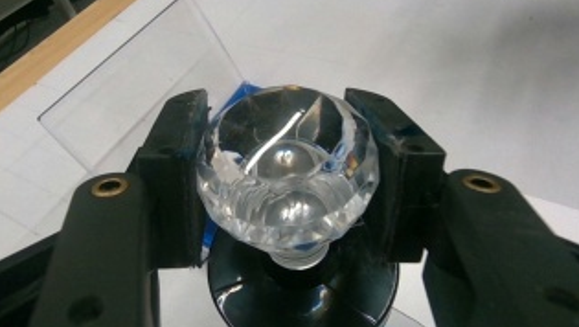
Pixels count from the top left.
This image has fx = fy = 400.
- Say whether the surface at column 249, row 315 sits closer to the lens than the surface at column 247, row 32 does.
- yes
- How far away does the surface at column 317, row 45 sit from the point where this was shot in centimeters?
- 36.9 cm
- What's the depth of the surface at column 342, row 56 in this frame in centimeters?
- 35.5 cm
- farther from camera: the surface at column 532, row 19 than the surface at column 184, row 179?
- yes
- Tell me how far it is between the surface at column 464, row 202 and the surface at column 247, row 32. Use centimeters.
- 35.8 cm
